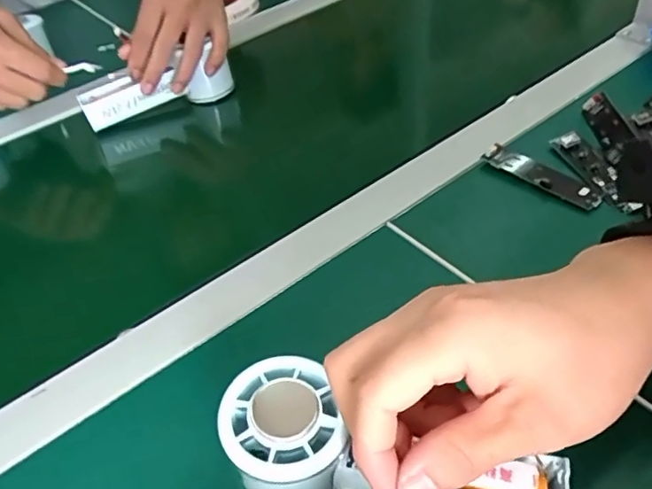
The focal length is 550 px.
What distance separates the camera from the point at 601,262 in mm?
242

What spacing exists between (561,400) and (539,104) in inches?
16.34

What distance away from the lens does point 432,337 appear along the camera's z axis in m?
0.20

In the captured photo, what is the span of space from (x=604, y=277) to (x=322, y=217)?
223mm

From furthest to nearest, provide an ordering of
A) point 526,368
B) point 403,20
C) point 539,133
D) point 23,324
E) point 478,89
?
point 478,89
point 23,324
point 403,20
point 539,133
point 526,368

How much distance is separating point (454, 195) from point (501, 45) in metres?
1.36

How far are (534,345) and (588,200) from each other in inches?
9.43

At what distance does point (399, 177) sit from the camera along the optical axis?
17.72 inches

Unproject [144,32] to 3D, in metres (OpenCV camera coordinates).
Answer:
(-0.167, -0.196, 0.509)

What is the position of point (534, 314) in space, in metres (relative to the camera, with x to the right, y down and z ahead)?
(0.077, 0.026, 0.204)

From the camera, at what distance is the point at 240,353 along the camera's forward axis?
1.143 ft

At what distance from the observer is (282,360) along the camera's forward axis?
26.0cm

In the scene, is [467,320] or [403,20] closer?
[467,320]

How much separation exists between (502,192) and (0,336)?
121.2 cm

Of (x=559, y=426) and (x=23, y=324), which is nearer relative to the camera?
(x=559, y=426)

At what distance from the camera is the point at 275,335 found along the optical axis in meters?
0.36

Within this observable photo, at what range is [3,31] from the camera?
45.3 centimetres

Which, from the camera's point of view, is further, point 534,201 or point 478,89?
point 478,89

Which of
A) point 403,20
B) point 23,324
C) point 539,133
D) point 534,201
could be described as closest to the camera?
point 534,201

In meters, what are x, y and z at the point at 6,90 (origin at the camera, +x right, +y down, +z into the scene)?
(-0.271, -0.130, 0.467)

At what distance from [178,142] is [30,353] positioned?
0.98m

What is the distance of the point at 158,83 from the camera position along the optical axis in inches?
20.43

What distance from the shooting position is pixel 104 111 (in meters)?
0.51
